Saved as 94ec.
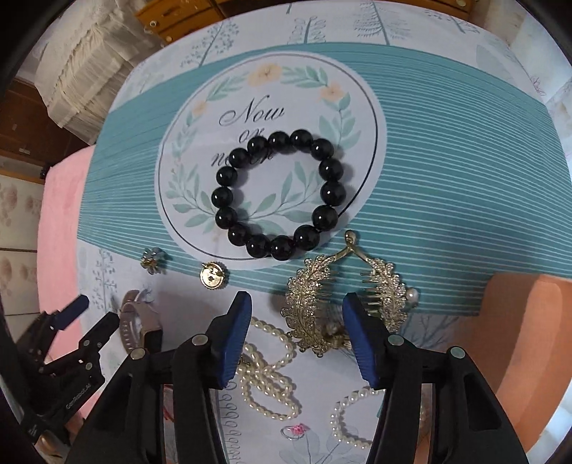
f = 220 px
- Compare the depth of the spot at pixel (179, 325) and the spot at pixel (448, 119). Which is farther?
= spot at pixel (179, 325)
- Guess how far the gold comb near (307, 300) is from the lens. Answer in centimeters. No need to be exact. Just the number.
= 13
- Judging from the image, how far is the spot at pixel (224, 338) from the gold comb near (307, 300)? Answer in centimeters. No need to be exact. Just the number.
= 6
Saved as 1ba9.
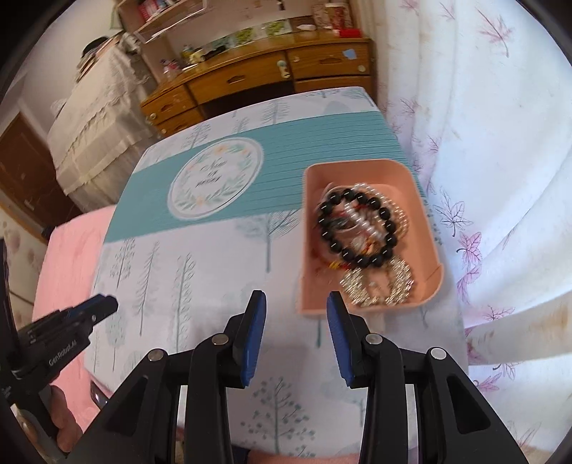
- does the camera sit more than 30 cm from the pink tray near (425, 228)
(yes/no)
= no
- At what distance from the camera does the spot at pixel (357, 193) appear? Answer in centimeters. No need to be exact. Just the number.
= 23
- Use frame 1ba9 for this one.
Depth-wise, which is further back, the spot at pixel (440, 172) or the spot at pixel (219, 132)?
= spot at pixel (219, 132)
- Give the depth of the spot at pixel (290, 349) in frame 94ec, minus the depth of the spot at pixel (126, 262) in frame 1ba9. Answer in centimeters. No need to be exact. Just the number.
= -20
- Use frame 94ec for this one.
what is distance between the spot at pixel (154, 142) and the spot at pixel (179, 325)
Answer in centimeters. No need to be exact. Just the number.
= 18
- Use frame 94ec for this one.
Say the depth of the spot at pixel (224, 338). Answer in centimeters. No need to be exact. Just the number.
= 8
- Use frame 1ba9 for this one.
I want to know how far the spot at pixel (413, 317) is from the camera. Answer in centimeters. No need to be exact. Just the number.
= 19
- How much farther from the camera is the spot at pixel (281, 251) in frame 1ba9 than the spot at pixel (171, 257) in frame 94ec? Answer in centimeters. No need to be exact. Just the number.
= 11
